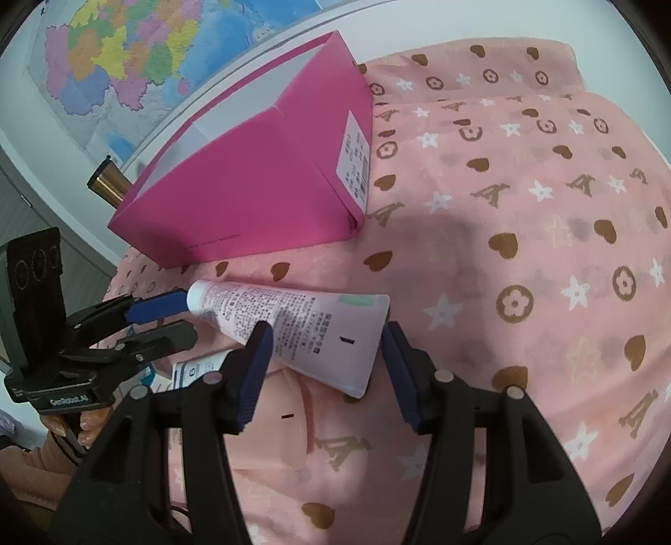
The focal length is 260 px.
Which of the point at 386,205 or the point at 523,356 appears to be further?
the point at 386,205

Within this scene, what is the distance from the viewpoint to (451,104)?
22.1 cm

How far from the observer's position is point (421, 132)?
20.7 cm

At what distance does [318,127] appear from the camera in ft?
0.434

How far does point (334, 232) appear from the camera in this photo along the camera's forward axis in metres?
0.175

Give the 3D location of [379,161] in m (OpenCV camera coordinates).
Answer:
(0.047, -0.089, 0.210)

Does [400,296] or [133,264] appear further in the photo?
[133,264]

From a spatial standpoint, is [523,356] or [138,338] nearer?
[523,356]

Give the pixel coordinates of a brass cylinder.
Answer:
[107, 184]

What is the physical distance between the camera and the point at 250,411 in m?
0.072

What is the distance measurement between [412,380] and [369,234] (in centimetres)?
11.5

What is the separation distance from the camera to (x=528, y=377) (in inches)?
3.12

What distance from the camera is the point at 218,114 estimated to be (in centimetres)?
33.6

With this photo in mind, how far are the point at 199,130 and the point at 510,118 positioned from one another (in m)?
0.448

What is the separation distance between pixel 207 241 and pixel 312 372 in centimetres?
16.0

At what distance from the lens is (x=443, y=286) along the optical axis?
12.6 cm

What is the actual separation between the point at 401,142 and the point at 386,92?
125 millimetres

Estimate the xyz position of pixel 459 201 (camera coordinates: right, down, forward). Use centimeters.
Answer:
(8.8, -4.0, 15.0)
